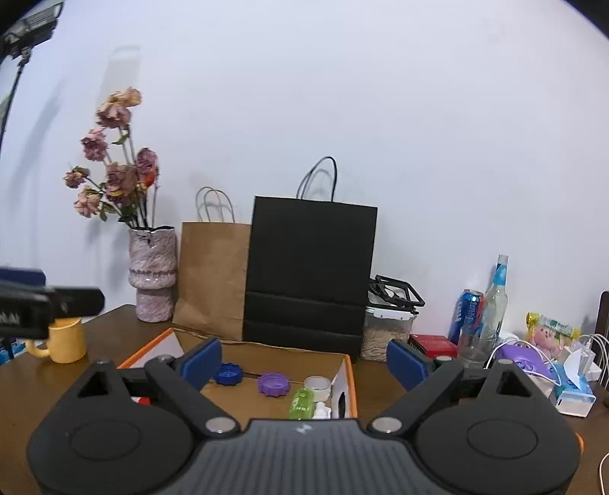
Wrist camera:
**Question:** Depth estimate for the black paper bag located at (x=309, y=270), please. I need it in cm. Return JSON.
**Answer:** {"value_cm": 56.3}

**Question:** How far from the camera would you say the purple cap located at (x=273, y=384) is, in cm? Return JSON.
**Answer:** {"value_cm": 44.1}

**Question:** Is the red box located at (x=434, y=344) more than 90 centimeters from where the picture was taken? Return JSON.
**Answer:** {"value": false}

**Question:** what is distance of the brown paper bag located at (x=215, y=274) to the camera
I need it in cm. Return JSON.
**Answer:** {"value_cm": 63.9}

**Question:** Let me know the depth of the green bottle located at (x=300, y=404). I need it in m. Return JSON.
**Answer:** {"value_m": 0.384}

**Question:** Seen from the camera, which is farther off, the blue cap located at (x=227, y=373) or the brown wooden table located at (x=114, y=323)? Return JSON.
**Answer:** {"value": "brown wooden table"}

